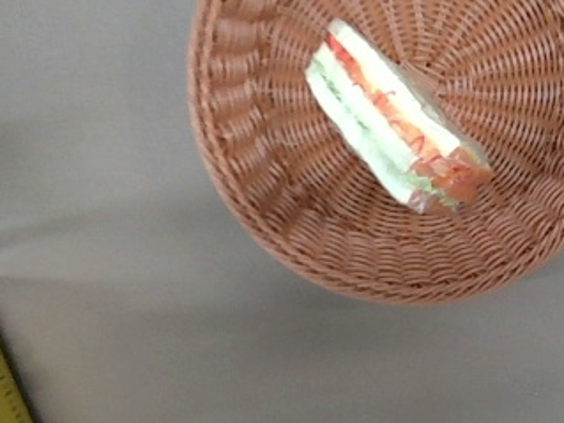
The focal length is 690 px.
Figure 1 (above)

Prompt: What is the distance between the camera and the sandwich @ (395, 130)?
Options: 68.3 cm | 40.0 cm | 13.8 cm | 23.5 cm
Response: 40.0 cm

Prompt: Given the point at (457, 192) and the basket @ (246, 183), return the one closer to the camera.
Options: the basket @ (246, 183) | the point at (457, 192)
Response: the point at (457, 192)

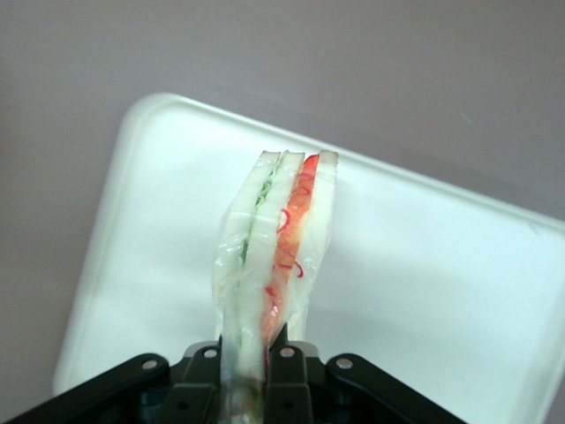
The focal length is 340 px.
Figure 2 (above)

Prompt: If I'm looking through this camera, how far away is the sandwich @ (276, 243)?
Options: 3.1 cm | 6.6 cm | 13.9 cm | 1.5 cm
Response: 13.9 cm

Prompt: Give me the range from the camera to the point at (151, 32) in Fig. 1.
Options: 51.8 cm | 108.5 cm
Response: 51.8 cm

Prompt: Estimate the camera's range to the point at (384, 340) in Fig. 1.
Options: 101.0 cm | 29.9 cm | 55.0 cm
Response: 55.0 cm

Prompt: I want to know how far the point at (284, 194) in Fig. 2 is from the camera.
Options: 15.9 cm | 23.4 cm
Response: 15.9 cm

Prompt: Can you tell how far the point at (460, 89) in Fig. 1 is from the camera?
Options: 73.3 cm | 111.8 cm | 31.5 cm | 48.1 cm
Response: 48.1 cm

